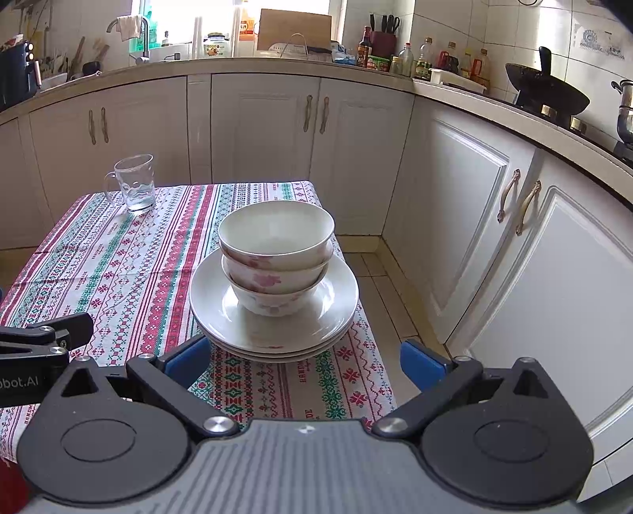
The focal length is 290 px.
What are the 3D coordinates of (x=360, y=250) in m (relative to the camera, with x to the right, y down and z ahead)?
(0.253, -0.101, 1.399)

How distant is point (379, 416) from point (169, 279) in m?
0.31

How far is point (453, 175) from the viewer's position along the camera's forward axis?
2.596ft

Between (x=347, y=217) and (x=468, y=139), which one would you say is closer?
(x=468, y=139)

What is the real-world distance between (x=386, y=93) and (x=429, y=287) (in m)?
0.73

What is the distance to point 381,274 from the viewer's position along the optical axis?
1.29m

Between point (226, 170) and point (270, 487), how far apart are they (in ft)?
3.73

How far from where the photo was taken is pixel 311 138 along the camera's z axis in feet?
3.35

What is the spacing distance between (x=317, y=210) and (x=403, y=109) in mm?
953

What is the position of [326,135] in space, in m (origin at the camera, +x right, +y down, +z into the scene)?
(0.072, -0.511, 1.019)

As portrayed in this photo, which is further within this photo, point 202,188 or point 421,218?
point 421,218

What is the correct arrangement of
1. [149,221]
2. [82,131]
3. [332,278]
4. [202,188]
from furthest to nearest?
[82,131], [202,188], [149,221], [332,278]

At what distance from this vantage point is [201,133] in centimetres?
93.4

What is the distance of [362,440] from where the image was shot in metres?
0.05

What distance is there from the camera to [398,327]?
1.06 metres

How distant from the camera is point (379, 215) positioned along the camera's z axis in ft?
4.24

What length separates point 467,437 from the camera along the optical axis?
0.04 metres
